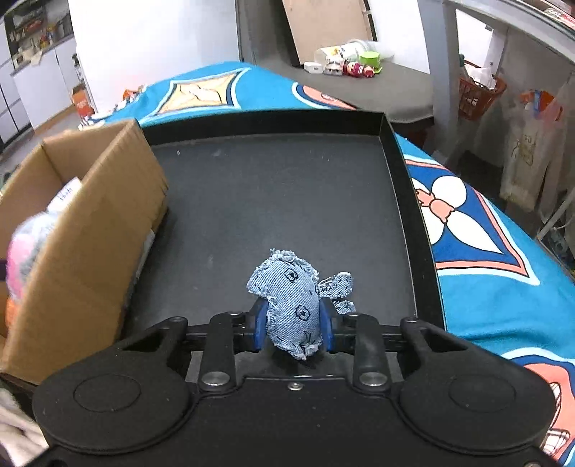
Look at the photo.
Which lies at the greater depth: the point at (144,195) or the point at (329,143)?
point at (329,143)
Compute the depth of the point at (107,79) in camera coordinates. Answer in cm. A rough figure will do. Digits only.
98
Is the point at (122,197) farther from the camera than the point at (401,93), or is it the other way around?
point at (401,93)
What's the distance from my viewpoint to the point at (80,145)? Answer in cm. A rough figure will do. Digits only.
19
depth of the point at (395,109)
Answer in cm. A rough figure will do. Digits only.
42
